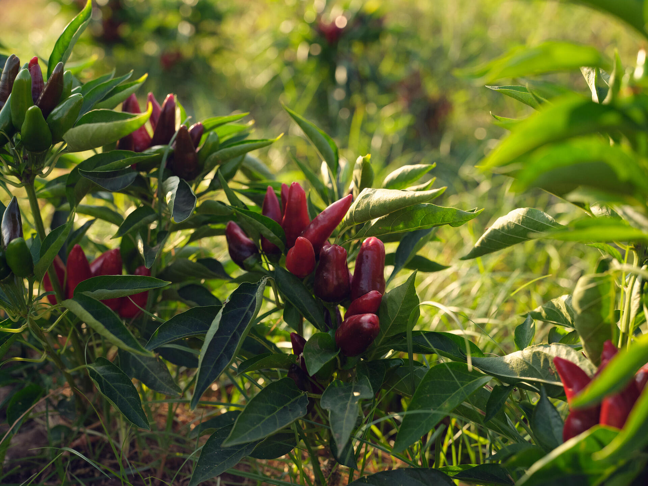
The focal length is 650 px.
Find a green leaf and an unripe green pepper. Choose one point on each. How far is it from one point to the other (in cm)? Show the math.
Green leaf: pixel (227, 334), depth: about 35.2 cm
Unripe green pepper: pixel (21, 98), depth: about 37.6 cm
Gap in the image plane: about 18.2 cm
Depth gap = 37.6 - 35.2 = 2.4 cm
Straight-line distance = sqrt(gap in the image plane^2 + depth gap^2) = sqrt(18.2^2 + 2.4^2) = 18.4 cm
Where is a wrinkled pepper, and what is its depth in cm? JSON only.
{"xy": [295, 214], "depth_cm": 41.0}
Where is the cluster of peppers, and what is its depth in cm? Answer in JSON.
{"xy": [323, 264], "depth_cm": 38.8}
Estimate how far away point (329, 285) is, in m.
0.39
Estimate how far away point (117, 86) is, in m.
0.44
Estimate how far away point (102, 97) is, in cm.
43.2
